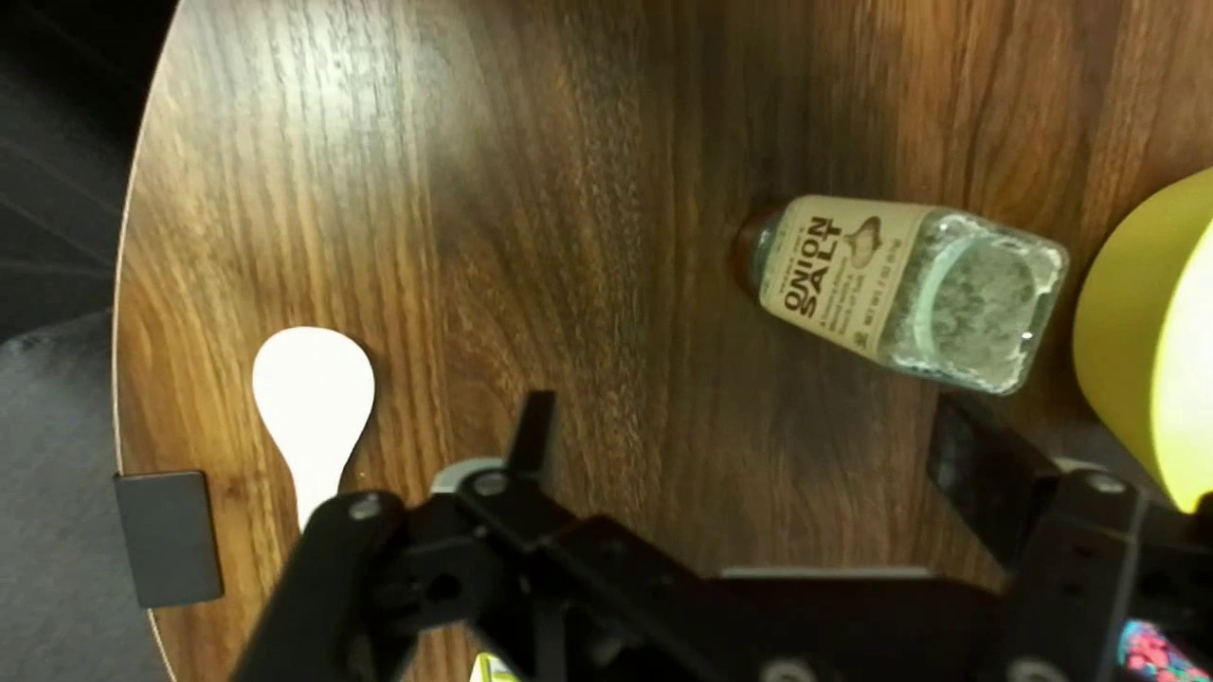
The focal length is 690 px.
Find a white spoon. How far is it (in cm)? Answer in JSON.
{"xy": [314, 407], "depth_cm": 23.5}
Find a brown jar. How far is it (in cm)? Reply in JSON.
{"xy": [901, 295], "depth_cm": 17.1}
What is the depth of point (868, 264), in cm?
18.6
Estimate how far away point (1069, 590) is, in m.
0.085
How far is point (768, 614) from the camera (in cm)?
8.0
